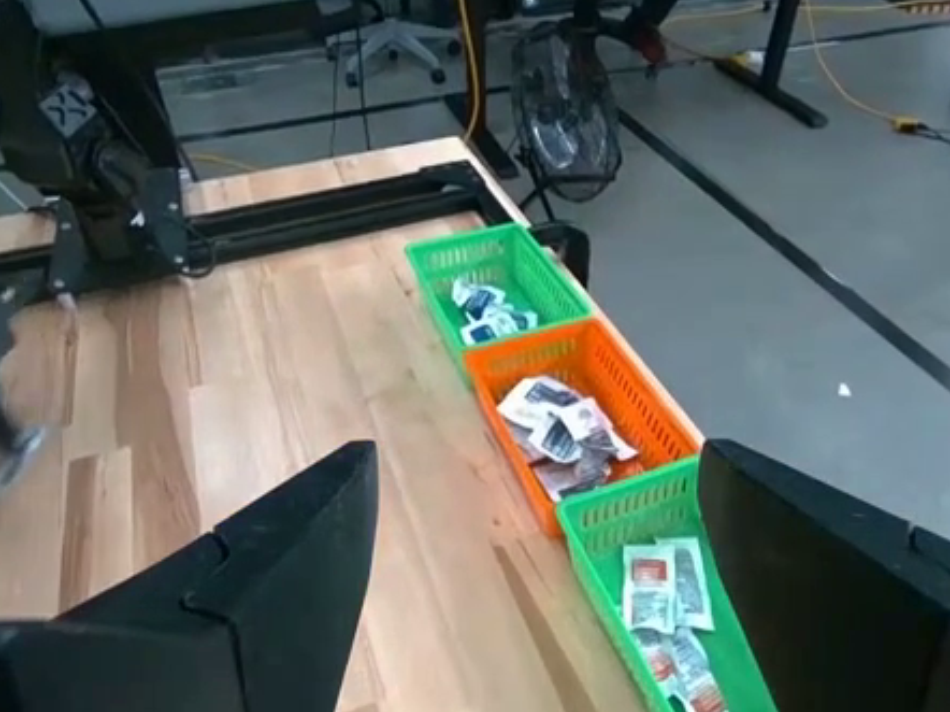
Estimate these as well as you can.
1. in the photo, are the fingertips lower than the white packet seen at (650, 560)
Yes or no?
No.
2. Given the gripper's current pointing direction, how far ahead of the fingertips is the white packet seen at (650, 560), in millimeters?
264 millimeters.
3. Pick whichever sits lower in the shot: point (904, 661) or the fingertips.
Point (904, 661).
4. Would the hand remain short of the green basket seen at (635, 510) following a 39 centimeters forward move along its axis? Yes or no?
No.
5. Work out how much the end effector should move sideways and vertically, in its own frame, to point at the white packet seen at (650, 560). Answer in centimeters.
9.2 centimeters to the right / 22.2 centimeters down.
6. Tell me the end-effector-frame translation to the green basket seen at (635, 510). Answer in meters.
0.083 meters to the right / 0.194 meters down / 0.277 meters forward.
